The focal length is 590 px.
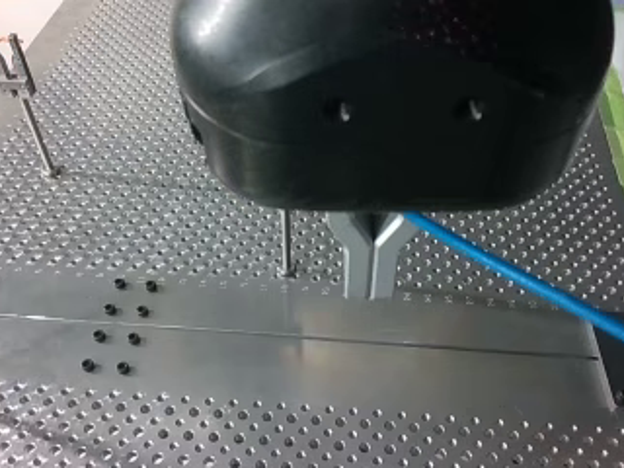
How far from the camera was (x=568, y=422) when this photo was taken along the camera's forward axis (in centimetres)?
48.4

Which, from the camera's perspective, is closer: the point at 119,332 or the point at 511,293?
the point at 119,332

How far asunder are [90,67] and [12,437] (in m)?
0.545

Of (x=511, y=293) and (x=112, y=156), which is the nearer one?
(x=511, y=293)

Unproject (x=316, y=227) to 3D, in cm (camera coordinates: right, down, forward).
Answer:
(0.5, -0.7, 63.6)

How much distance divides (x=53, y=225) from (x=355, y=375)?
14.03 inches

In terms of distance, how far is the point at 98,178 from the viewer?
0.683 m

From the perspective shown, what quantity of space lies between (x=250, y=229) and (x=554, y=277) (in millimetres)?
315

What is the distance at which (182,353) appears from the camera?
524 millimetres

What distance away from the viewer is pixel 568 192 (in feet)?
2.232

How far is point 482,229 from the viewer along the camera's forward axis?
63.8 centimetres

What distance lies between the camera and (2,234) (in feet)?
2.034

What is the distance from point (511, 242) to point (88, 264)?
43.4 centimetres

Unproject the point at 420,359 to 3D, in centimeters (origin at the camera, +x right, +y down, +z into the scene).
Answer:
(9.6, 11.2, 52.3)

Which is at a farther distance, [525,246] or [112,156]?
[112,156]

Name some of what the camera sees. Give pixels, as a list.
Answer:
- blue cable (537,287)

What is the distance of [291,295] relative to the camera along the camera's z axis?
22.48 inches

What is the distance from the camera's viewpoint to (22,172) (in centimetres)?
68.6
